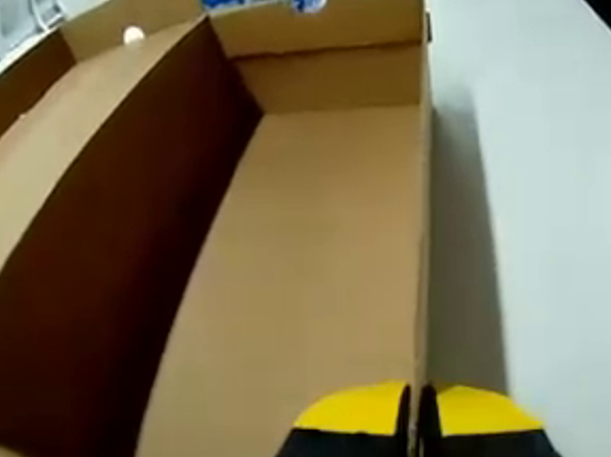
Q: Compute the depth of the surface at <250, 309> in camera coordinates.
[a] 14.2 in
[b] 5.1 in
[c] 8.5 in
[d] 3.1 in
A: c
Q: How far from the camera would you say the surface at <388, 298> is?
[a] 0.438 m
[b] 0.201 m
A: b
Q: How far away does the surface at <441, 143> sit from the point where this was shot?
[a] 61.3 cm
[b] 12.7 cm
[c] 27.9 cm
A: c
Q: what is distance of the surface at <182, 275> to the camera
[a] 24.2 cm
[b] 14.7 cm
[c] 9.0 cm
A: a
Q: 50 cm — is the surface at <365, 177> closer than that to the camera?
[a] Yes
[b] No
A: a
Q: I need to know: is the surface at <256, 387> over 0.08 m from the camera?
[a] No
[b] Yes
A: b
